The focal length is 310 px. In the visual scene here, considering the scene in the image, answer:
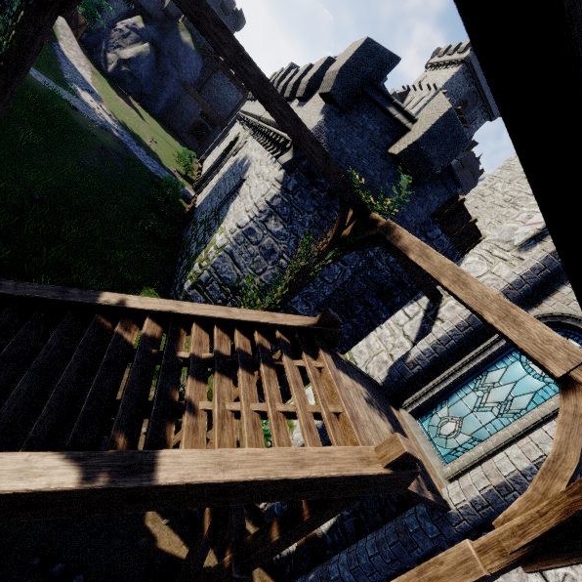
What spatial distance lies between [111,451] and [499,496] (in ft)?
19.5

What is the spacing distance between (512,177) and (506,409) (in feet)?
38.7

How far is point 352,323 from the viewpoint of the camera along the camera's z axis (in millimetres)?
13011

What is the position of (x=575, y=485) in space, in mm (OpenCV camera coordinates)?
(2151, 1474, 2328)

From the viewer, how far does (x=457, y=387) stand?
7224 millimetres

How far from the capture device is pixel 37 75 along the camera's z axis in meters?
17.7

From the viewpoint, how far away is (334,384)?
5.27 meters

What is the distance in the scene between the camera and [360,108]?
33.7ft

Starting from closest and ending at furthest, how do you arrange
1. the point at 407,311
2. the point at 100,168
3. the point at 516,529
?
the point at 516,529
the point at 407,311
the point at 100,168

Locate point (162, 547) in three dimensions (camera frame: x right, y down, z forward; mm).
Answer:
(-2556, 5109, 6108)

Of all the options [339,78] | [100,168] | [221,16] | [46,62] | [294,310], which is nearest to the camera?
[339,78]

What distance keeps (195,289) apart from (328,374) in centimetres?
879

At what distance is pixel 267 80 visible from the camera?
17.7 feet

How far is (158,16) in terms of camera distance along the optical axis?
3979cm

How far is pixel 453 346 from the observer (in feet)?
24.1

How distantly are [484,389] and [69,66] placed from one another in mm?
38084

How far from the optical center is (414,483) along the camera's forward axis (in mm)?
5027

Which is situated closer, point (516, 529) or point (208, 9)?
point (516, 529)

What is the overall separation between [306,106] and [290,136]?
8.55 meters

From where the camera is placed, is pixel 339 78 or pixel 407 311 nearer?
pixel 407 311

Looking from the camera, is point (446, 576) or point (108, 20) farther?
point (108, 20)

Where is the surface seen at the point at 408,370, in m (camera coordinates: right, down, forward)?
(2.89, 1.96, 7.62)

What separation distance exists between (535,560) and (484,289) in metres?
2.69
